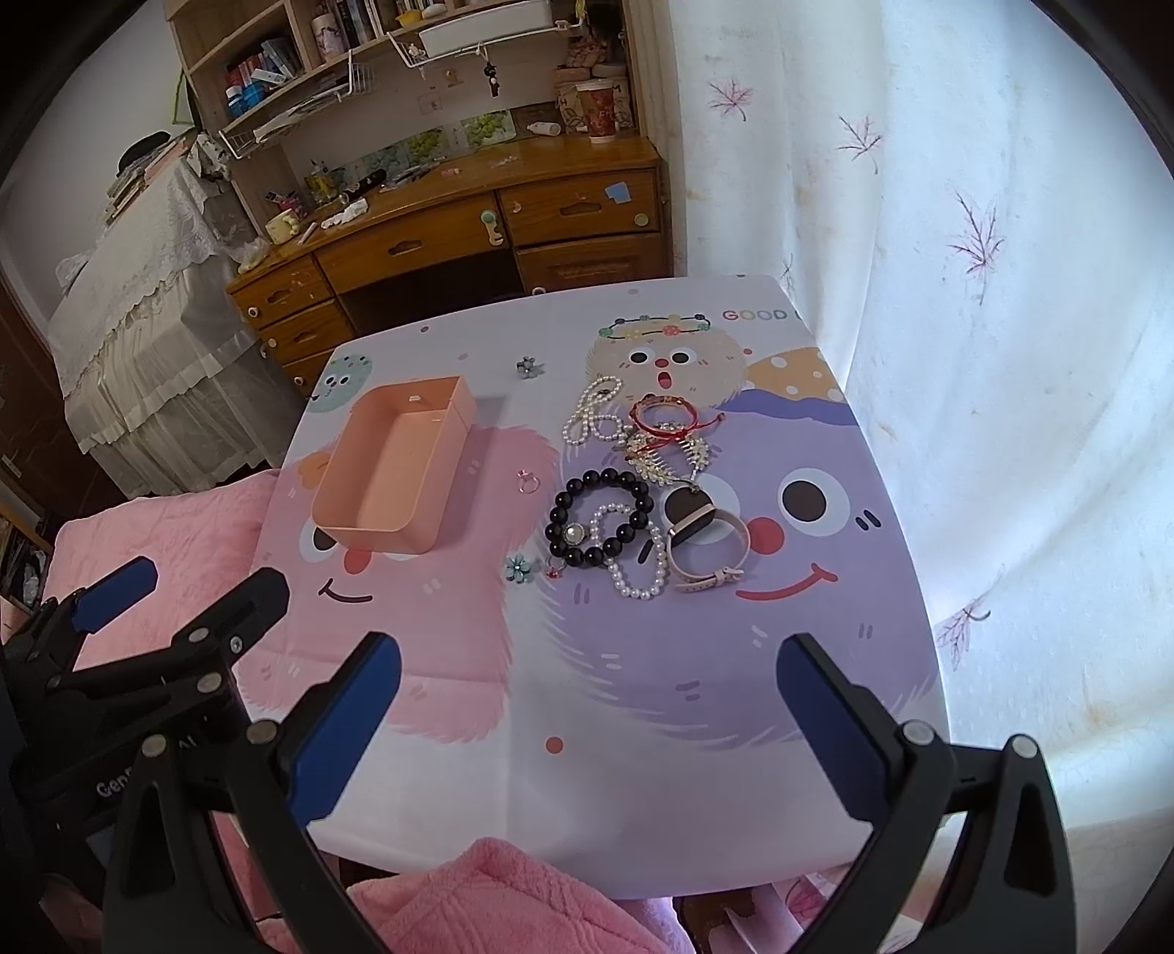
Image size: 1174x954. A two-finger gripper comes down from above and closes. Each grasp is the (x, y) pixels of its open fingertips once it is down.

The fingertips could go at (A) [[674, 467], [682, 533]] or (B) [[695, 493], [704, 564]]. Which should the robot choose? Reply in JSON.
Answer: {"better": "B", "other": "finger_hits_object"}

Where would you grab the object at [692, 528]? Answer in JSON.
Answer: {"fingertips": [[696, 495], [704, 561]]}

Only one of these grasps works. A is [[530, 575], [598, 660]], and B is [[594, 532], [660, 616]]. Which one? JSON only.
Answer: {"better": "B", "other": "misses"}

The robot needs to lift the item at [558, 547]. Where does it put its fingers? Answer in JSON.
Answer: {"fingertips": [[604, 516], [644, 573]]}

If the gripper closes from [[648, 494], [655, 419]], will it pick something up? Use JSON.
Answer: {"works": false, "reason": "blocked"}

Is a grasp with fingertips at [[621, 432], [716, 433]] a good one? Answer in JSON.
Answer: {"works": true}

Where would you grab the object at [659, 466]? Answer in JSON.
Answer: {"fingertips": [[621, 465], [706, 424]]}

